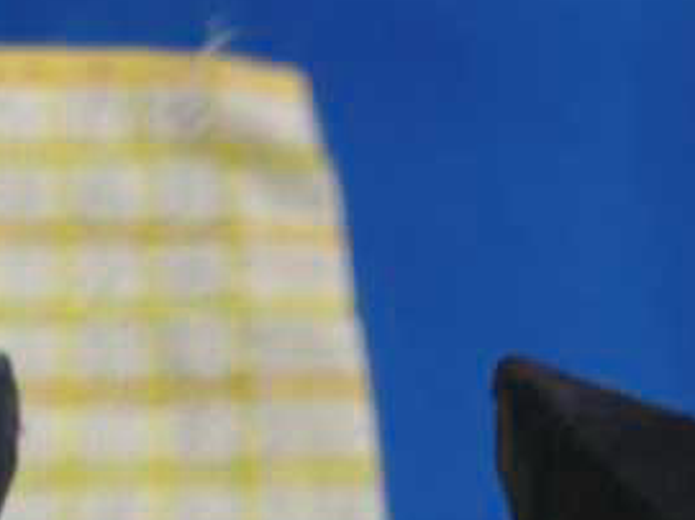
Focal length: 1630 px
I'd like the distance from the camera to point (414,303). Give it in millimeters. Somewhere near 268 millimetres.
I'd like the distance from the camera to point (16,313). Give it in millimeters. Somewhere near 251 millimetres.
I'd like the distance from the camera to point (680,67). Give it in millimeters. Somewhere near 297 millimetres.
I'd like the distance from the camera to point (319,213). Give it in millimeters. Somewhere near 268 millimetres.
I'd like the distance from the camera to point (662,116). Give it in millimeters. Somewhere near 293 millimetres.
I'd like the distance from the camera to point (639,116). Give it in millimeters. Somewhere near 292 millimetres.
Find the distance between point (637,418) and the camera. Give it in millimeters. About 139 millimetres.
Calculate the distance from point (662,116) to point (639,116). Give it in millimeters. That's roughly 4 millimetres.
